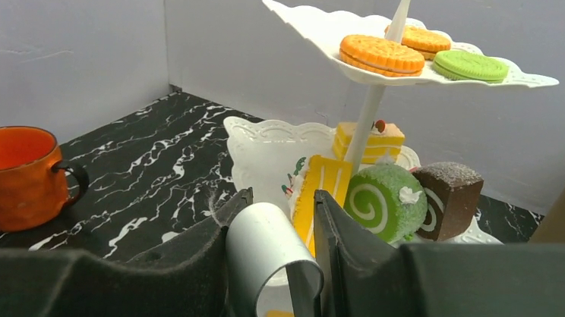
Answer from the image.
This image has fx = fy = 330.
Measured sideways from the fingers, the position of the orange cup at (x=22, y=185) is 26.5 cm left.
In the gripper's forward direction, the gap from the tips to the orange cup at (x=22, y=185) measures 10.7 cm.
